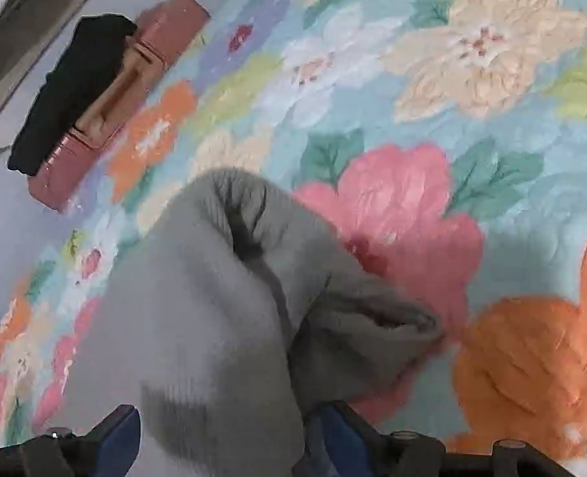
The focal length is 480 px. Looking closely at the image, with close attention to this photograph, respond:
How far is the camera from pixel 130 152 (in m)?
0.590

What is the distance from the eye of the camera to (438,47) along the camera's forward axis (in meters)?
0.302

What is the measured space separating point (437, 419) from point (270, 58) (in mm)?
390

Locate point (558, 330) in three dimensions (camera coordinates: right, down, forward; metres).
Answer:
(0.099, 0.030, 0.158)

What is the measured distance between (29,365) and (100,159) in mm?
313

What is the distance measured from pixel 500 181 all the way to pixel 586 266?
0.064 metres

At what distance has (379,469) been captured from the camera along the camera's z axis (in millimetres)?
90

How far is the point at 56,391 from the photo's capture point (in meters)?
0.418

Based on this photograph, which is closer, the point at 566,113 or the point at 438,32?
the point at 566,113

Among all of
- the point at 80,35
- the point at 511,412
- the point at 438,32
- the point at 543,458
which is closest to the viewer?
the point at 543,458

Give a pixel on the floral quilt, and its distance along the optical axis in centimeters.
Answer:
(532, 49), 24.2 centimeters

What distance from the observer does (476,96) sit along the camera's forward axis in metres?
0.255

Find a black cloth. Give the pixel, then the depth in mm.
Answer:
(71, 87), 713 mm

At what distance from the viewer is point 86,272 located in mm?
501

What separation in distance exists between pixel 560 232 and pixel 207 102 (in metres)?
0.409

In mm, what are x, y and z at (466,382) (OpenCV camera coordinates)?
(68, 53, 172)

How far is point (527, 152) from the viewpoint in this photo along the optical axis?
0.210 meters

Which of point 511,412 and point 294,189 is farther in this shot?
point 294,189

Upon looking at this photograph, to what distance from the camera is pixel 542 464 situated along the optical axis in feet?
0.260
